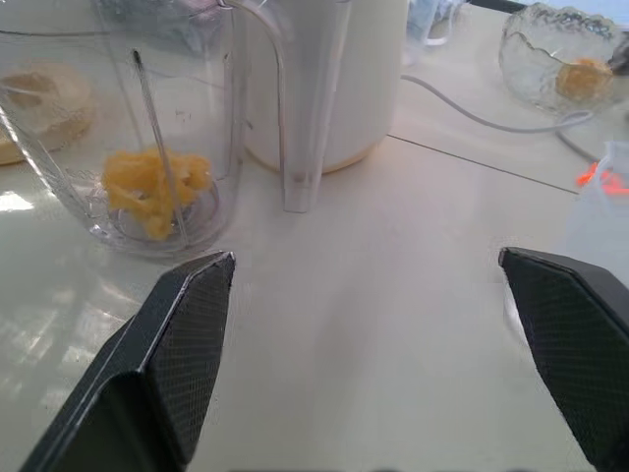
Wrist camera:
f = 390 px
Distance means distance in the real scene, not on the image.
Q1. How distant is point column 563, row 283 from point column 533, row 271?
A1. about 1.1 cm

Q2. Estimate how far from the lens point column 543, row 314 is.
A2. about 8.2 cm

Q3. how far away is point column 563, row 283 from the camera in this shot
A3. about 7.5 cm

